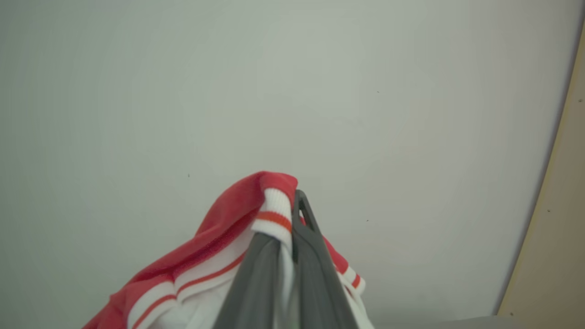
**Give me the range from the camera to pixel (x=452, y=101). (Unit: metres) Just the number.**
0.676

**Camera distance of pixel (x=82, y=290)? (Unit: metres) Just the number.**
0.547

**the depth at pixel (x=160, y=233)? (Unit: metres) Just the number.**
0.569

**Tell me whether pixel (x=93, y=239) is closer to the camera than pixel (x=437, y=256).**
yes

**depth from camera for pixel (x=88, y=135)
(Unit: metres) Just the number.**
0.502

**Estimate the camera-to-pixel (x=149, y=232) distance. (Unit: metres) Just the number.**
0.562

